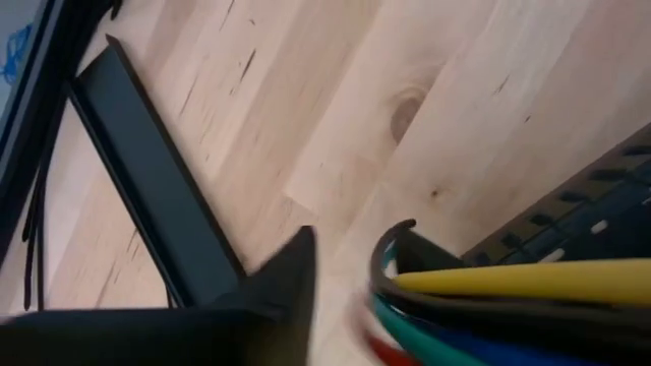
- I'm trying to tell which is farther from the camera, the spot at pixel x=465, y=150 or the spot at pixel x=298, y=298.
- The spot at pixel x=465, y=150
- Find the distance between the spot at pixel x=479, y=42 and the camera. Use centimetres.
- About 16 cm
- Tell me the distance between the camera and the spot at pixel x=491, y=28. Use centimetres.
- About 16 cm
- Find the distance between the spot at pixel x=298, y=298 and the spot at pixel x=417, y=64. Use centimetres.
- About 14 cm
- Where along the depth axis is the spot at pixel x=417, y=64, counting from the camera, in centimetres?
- About 17 cm
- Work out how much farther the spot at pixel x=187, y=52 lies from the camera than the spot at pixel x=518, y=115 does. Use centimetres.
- About 5 cm
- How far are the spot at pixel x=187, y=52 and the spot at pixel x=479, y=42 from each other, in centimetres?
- About 17 cm
